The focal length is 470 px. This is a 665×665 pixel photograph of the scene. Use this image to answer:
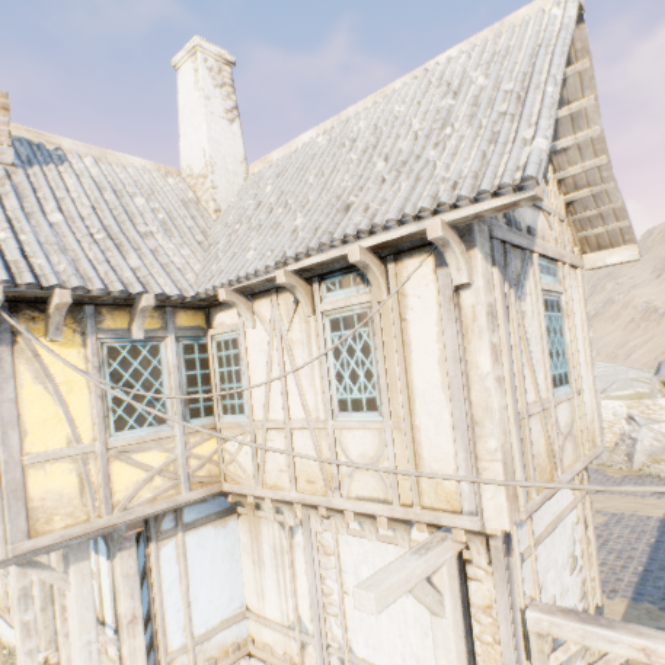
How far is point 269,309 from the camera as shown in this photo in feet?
21.2

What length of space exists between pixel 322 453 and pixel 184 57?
8.49 metres

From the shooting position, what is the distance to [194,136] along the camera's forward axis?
31.3 feet

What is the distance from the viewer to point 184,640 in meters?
7.10

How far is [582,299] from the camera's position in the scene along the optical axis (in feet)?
23.0

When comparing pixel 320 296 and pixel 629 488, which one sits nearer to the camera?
pixel 629 488

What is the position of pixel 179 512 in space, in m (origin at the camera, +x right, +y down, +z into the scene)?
(-2.37, 2.84, 7.30)

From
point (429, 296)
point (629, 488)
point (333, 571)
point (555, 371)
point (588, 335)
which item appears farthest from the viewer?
point (588, 335)

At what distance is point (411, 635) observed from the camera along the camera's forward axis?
5.64m

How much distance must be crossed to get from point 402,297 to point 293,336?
1.78m

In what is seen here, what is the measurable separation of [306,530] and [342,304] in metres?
3.58

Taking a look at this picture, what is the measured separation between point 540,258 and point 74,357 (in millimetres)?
6028

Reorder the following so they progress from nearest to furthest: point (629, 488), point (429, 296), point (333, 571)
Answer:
1. point (629, 488)
2. point (429, 296)
3. point (333, 571)

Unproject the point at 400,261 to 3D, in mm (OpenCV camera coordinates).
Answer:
(747, -755, 5001)

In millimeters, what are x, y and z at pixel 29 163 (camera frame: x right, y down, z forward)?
(-4523, -2518, 7424)

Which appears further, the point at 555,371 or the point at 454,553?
the point at 555,371

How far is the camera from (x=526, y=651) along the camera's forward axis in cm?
466

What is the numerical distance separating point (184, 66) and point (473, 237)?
26.9 ft

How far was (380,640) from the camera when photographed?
597 centimetres

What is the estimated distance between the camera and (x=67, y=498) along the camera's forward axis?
575 cm

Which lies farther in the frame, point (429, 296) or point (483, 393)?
point (429, 296)

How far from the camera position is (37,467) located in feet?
18.3

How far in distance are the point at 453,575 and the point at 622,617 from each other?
23.0 feet
